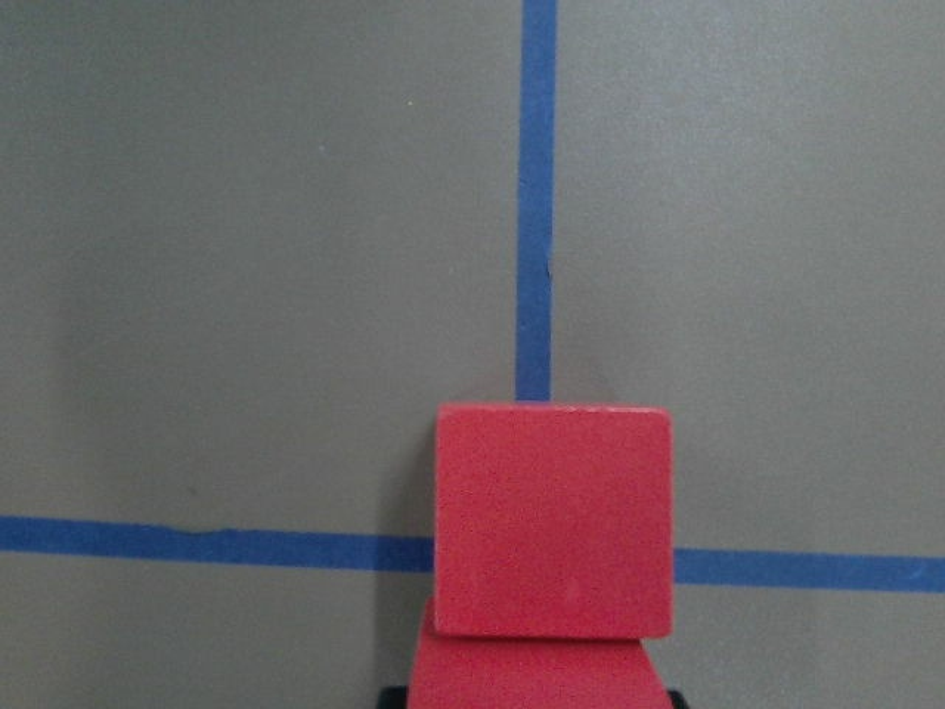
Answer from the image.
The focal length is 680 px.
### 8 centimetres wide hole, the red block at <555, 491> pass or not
Yes

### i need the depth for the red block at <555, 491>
14.7 centimetres

